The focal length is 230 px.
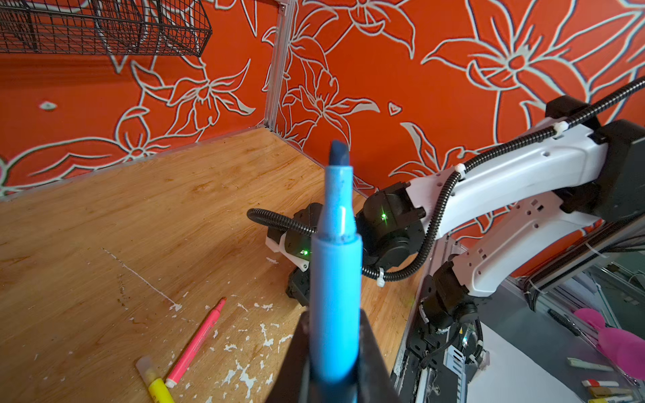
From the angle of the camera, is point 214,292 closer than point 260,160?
Yes

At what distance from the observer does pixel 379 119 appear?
0.711 m

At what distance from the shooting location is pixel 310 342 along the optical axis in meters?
0.068

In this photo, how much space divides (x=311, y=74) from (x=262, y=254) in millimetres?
583

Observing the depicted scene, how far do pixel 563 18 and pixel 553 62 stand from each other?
73 mm

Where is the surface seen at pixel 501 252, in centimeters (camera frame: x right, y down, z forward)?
(26.4, 8.4, 34.5)

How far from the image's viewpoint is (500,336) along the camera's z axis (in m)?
0.522

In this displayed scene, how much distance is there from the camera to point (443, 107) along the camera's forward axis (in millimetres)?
607

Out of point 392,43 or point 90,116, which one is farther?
point 392,43

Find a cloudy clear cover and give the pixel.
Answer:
[144,366]

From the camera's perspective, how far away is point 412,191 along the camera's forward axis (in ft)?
0.921

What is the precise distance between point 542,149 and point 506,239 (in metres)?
0.156

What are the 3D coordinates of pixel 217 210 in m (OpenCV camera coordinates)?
(-0.259, 0.037, 0.529)

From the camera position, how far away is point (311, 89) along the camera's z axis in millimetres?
793

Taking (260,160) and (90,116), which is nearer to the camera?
(90,116)

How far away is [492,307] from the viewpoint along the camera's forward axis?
576 millimetres

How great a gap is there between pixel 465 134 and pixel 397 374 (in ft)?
1.811

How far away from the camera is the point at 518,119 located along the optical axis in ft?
1.763
